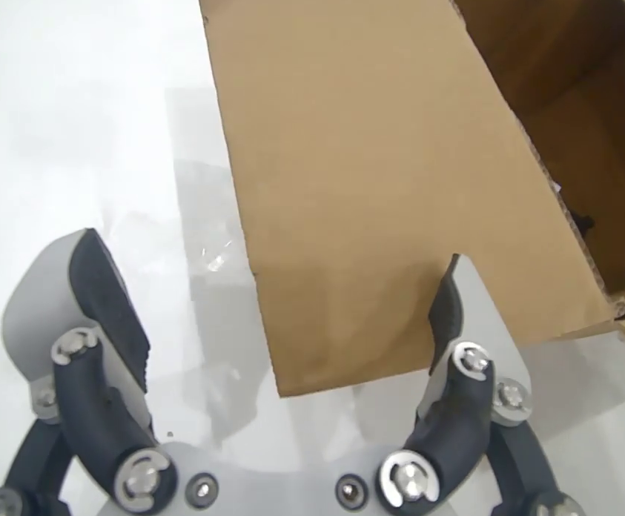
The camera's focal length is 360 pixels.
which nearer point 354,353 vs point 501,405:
point 501,405
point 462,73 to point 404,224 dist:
0.071m
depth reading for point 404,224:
0.137m
